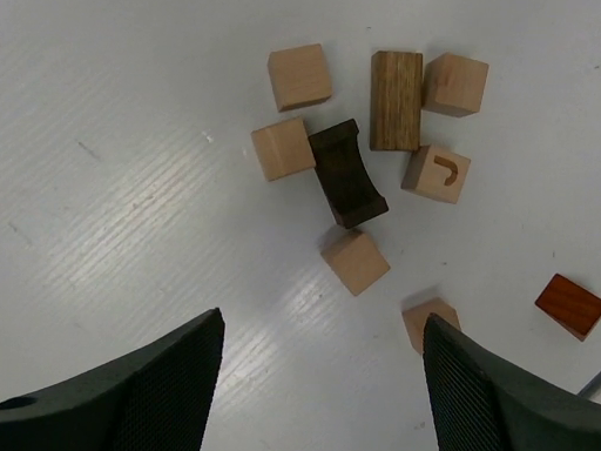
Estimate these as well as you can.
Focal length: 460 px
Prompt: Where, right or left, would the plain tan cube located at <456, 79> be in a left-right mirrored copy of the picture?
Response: left

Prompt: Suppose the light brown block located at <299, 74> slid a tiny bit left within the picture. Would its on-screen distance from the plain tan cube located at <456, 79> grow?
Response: yes

